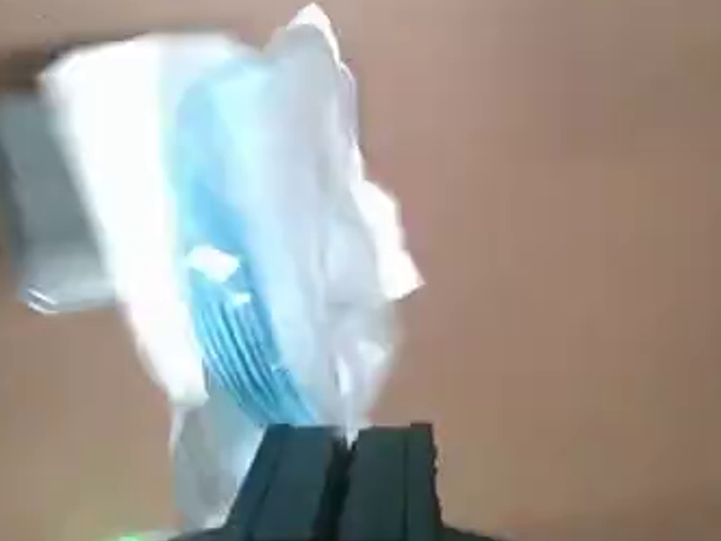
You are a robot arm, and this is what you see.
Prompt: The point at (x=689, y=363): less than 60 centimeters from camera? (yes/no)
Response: No.

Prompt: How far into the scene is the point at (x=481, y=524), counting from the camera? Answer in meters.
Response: 0.829 meters.

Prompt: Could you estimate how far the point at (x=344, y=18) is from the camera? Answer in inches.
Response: 21.8 inches.

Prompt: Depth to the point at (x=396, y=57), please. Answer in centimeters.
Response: 58.0 centimeters.

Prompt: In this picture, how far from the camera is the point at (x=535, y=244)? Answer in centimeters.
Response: 70.0 centimeters.

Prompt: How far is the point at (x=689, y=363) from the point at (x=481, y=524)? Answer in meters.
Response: 0.264 meters.

